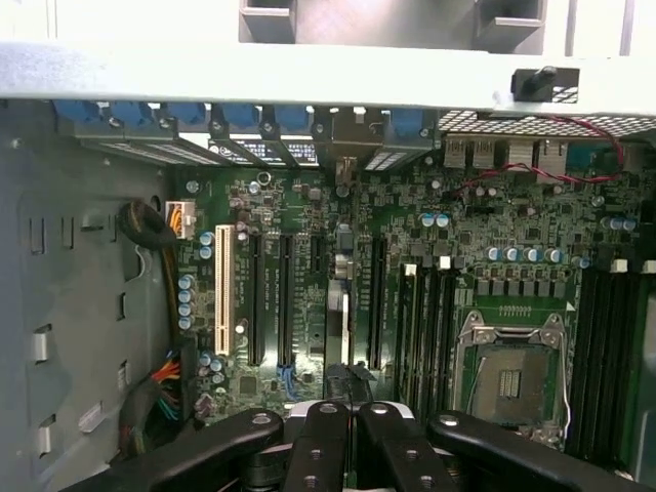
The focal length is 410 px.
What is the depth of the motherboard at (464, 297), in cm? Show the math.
Actual span: about 30.4 cm
Endpoints: (180, 277), (630, 310)
Span in pixels = sqrt((630 - 180)^2 + (310 - 277)^2) = 451 px
Depth = focal length * actual span / span in pixels = 410 * 30.4 / 451 = 27.6 cm
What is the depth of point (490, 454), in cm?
9.0
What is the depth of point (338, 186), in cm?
26.9
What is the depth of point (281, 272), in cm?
27.2
